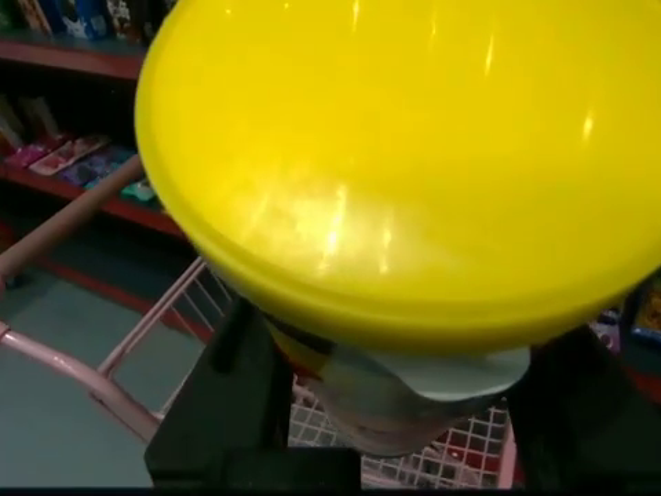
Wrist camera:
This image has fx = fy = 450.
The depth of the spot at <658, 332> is 71.2 cm.
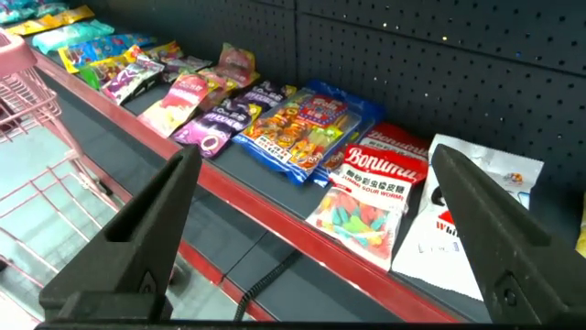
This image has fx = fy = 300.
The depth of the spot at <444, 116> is 52.4 cm.
